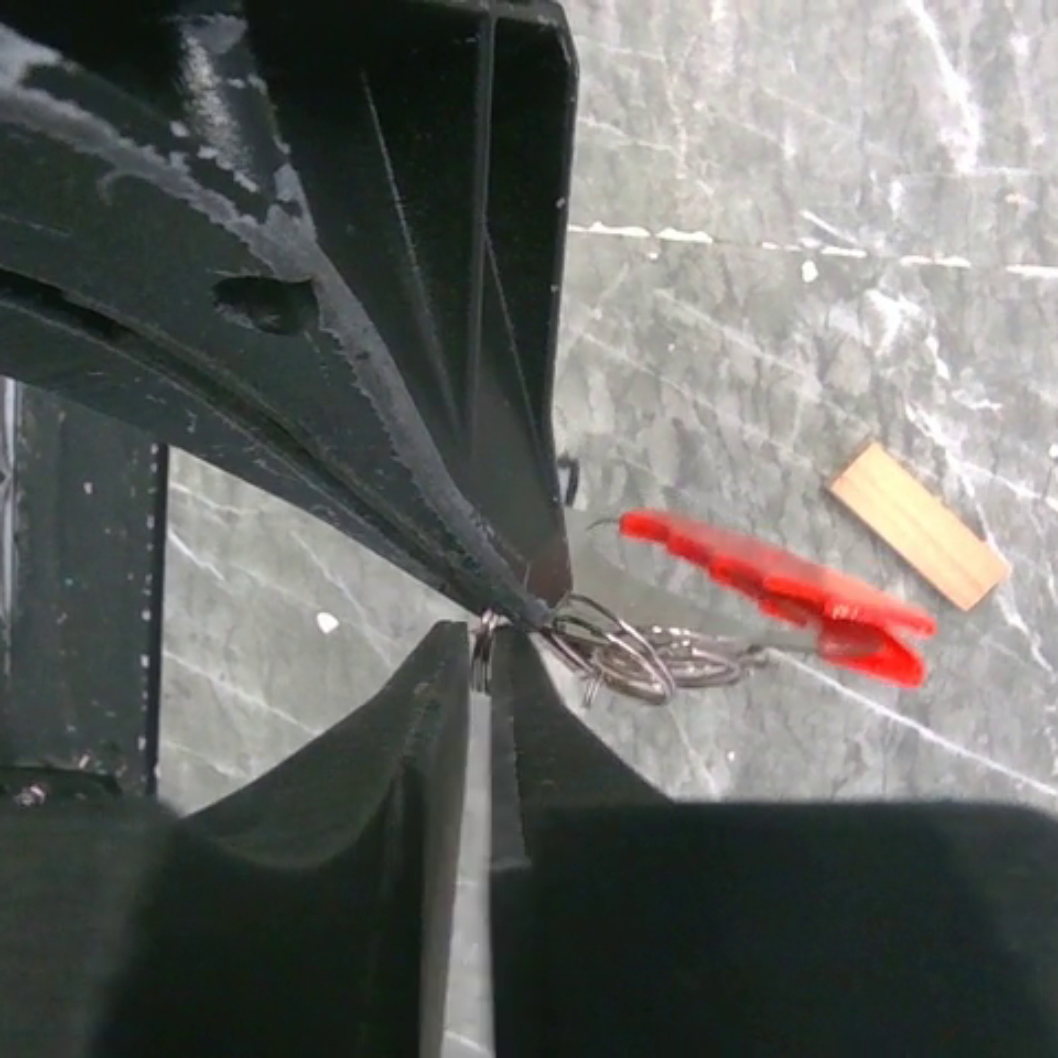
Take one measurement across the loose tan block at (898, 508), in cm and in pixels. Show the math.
Actual size ≈ 7.6 cm
Endpoints: (849, 463), (988, 592)
Size in pixels = √((988 − 849)² + (592 − 463)²) = 190 px
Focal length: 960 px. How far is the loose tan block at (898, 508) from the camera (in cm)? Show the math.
Depth = focal length × actual size ÷ size in pixels = 960 × 7.6 ÷ 190 = 38.4 cm
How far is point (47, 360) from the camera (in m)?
0.09
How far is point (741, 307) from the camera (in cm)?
38.0
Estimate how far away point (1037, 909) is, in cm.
3.1
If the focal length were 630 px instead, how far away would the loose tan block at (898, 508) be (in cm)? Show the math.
Depth = focal length × actual size ÷ size in pixels = 630 × 7.6 ÷ 190 = 25.2 cm
